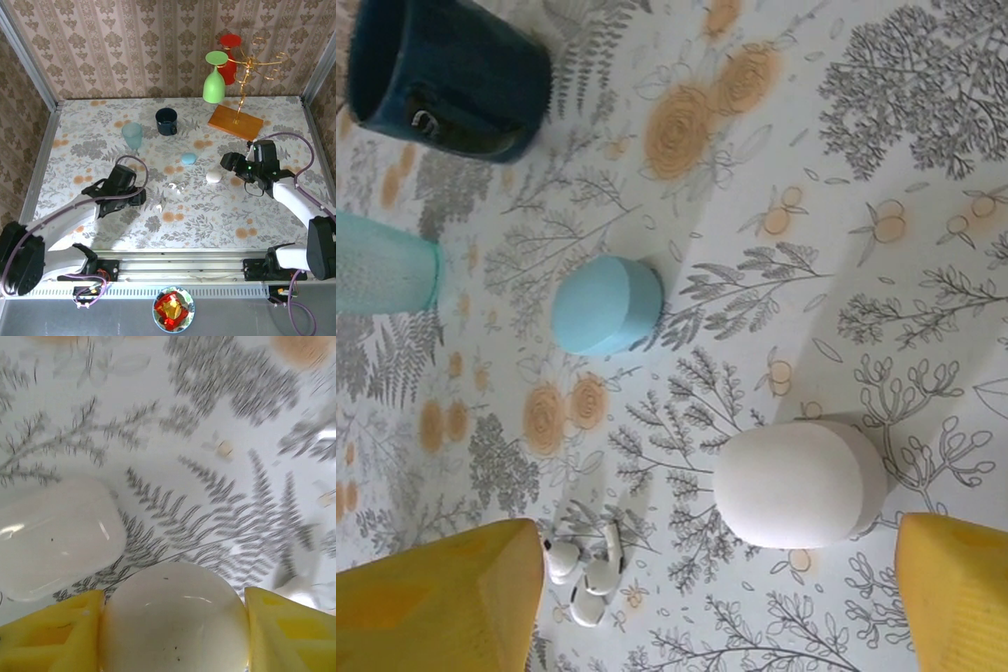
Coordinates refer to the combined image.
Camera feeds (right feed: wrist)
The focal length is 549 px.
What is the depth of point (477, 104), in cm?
29.8
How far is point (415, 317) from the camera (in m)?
0.439
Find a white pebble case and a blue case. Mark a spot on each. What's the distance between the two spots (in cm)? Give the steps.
White pebble case: at (799, 484), depth ≈ 17.3 cm
Blue case: at (606, 303), depth ≈ 24.4 cm
Offset across the image ≈ 9.7 cm
Depth offset = 24.4 - 17.3 = 7.1 cm
Straight-line distance = √(offset across the image² + depth offset²) = √(9.7² + 7.1²) = 12.0 cm
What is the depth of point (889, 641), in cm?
17.8
